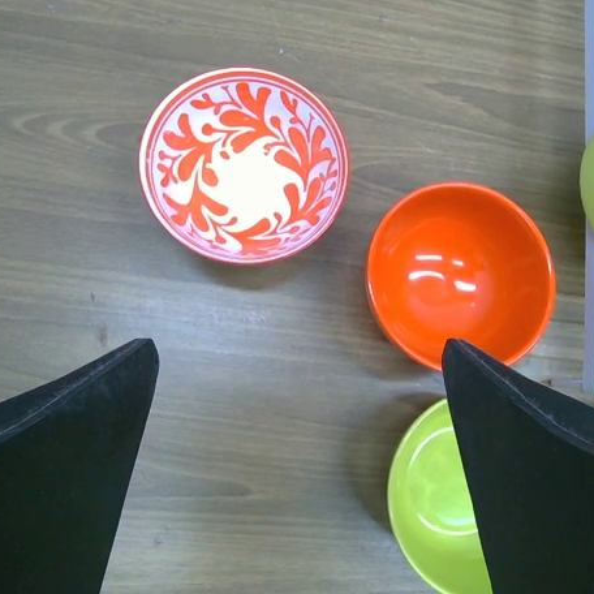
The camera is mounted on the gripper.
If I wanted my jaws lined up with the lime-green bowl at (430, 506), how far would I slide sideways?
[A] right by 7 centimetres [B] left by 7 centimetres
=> A
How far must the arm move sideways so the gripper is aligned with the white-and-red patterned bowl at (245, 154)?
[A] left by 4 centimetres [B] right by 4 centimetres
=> A
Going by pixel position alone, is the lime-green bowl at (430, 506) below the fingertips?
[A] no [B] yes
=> B
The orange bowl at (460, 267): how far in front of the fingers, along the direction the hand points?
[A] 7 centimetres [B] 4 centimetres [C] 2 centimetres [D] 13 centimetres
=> D
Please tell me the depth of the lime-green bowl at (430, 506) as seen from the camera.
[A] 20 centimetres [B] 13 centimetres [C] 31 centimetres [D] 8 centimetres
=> C
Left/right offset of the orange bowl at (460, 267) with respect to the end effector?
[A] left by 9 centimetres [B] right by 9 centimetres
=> B
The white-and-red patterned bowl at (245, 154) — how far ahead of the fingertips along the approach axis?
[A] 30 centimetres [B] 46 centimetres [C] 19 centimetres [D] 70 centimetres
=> C
